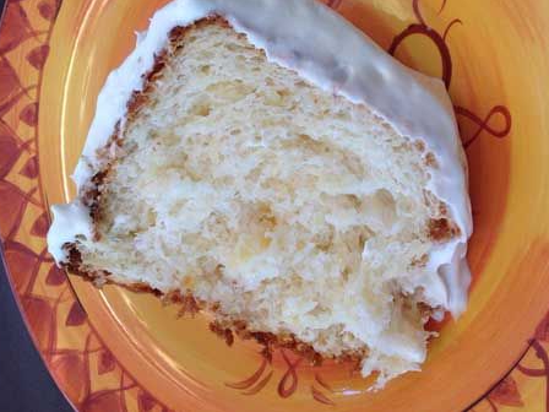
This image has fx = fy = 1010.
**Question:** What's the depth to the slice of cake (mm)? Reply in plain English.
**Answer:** The camera sees the slice of cake at a depth of 258mm.

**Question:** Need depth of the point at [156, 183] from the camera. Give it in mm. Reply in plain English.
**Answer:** The range from the camera to the point at [156, 183] is 258mm.

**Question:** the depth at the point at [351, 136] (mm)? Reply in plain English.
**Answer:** In this image, the depth of the point at [351, 136] is roughly 240mm.

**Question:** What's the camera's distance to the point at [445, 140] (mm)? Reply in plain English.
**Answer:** The picture puts the point at [445, 140] at a depth of 240mm.

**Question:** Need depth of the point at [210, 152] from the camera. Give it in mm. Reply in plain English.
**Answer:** The range from the camera to the point at [210, 152] is 256mm.

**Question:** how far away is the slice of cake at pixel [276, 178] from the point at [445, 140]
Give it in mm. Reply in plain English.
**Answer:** Measured in 3D, the distance from the point at [445, 140] to the slice of cake at pixel [276, 178] is 46mm.

